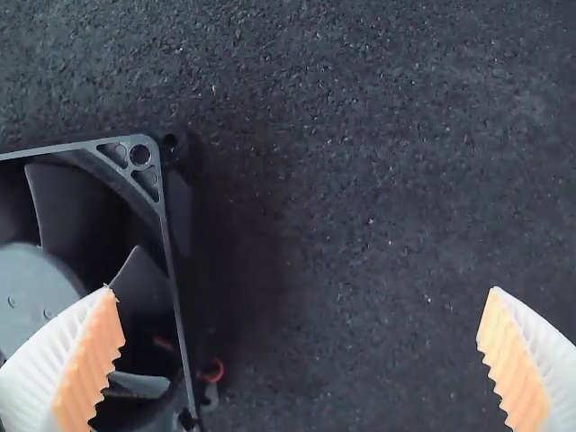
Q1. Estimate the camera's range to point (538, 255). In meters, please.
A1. About 0.146 meters.

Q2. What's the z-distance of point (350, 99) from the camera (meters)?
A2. About 0.135 meters.

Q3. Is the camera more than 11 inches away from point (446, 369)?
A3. No.

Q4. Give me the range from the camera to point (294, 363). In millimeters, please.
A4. About 157 millimeters.

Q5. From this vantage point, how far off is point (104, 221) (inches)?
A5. About 4.8 inches.

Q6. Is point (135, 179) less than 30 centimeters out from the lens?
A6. Yes.

